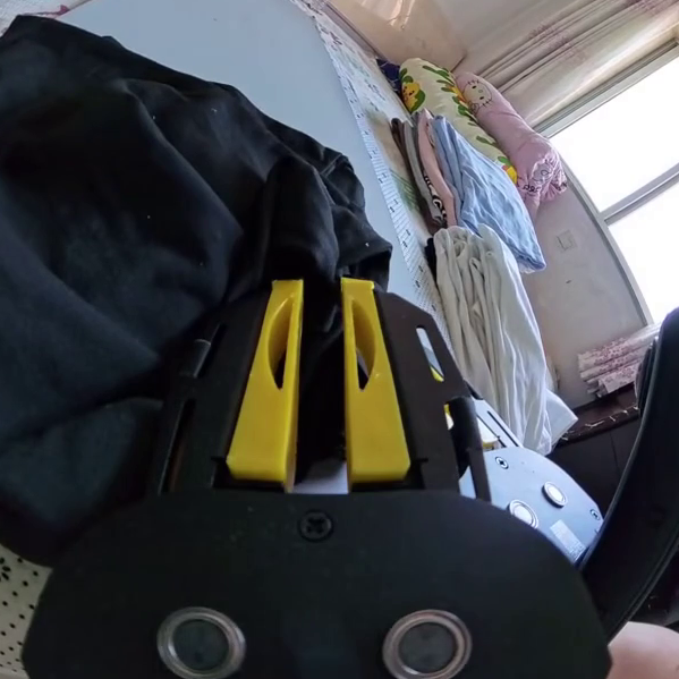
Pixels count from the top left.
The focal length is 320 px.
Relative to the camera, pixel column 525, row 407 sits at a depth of 49 centimetres.
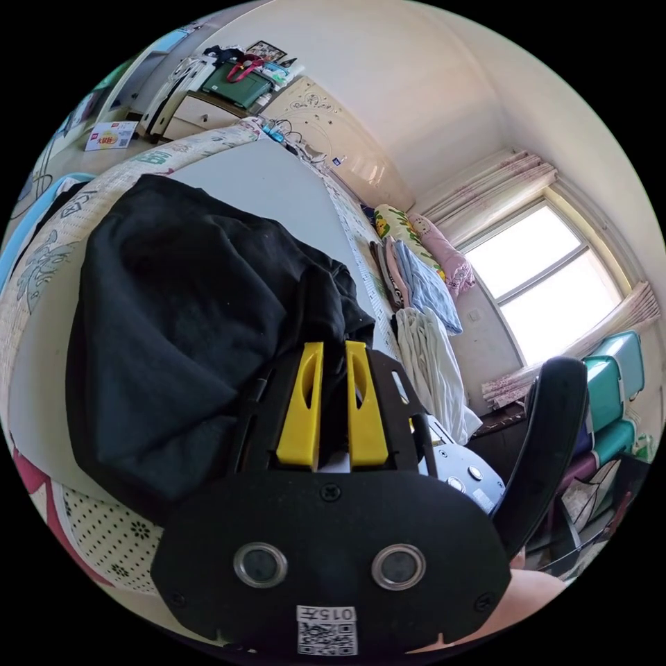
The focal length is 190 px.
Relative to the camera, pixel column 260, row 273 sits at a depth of 17 centimetres.
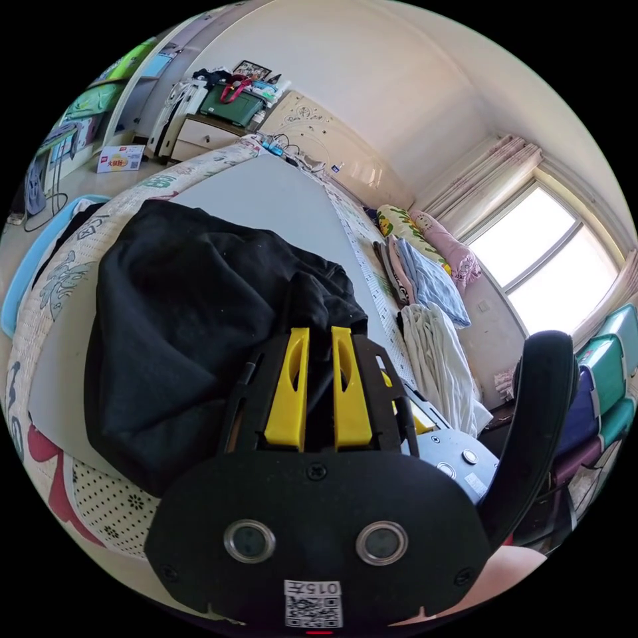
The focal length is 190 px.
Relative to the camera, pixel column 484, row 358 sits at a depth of 134 centimetres.
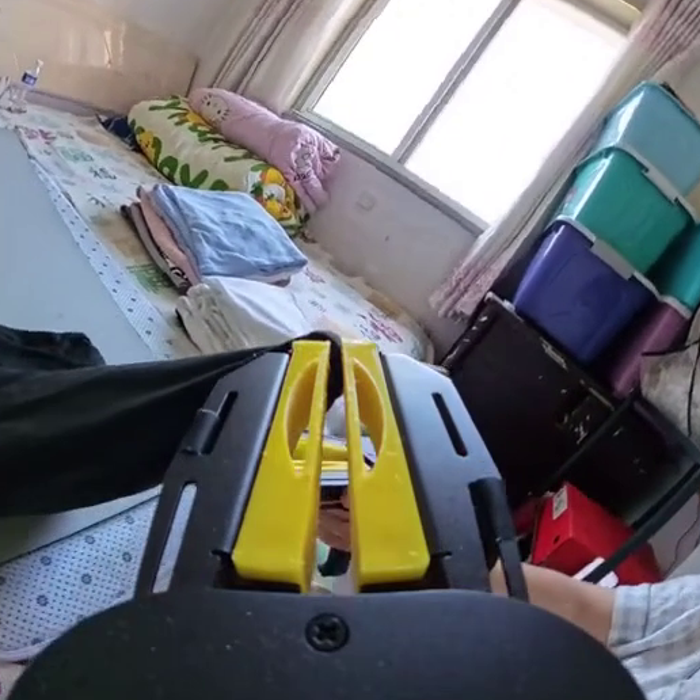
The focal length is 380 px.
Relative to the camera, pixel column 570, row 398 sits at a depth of 126 centimetres.
